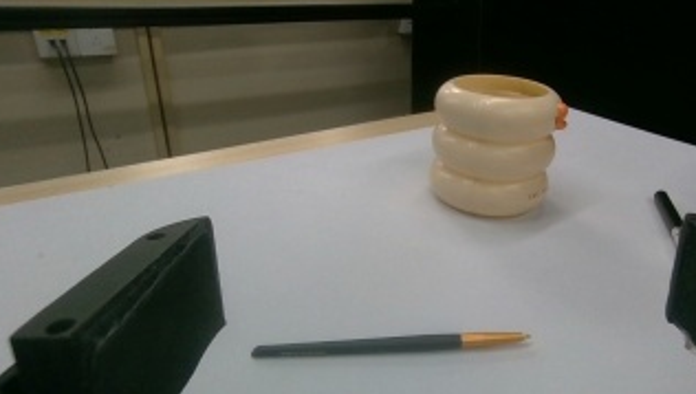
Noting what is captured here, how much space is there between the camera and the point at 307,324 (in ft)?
0.900

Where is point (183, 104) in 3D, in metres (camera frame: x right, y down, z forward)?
(-0.505, -0.287, 1.546)

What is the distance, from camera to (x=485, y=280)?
30.8 centimetres

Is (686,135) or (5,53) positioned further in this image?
(5,53)

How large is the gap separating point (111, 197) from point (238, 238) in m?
0.132

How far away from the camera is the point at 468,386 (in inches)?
9.09

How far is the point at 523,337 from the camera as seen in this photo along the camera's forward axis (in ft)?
0.834

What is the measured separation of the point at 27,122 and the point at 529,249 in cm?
138.4

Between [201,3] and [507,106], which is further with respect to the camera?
[201,3]

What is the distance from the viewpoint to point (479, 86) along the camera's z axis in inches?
16.22

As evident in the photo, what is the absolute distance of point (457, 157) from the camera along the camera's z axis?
0.372 metres

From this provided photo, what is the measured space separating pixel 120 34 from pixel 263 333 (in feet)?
4.407

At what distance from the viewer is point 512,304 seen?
286 mm

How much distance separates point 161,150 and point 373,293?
1.403 meters

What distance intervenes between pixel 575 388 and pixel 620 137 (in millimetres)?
445

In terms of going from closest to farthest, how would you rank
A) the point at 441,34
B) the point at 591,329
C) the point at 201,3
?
the point at 591,329 → the point at 201,3 → the point at 441,34

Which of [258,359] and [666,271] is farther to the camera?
[666,271]

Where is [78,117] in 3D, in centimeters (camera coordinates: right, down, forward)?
(-72.7, -21.5, 137.6)

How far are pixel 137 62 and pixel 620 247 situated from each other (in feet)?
4.610

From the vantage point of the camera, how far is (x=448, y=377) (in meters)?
0.236

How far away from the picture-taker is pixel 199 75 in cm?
154.0

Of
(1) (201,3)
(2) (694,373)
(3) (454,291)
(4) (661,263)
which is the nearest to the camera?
(2) (694,373)

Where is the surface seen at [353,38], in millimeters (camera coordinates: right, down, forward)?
(25, -598, 1816)
